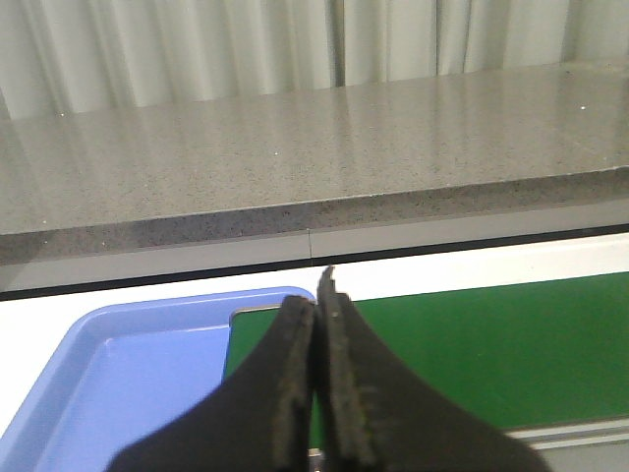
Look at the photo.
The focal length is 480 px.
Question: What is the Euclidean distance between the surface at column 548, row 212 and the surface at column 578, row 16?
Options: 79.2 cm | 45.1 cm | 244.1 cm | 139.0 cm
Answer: 79.2 cm

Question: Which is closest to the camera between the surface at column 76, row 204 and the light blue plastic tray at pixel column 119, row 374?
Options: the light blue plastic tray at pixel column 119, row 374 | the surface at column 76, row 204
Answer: the light blue plastic tray at pixel column 119, row 374

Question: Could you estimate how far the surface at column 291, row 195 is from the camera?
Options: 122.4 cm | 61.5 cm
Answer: 61.5 cm

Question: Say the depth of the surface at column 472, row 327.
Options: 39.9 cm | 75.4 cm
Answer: 39.9 cm

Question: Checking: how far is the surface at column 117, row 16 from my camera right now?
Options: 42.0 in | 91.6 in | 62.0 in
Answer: 42.0 in

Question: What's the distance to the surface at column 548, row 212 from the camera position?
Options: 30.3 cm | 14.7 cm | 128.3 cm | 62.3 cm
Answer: 62.3 cm

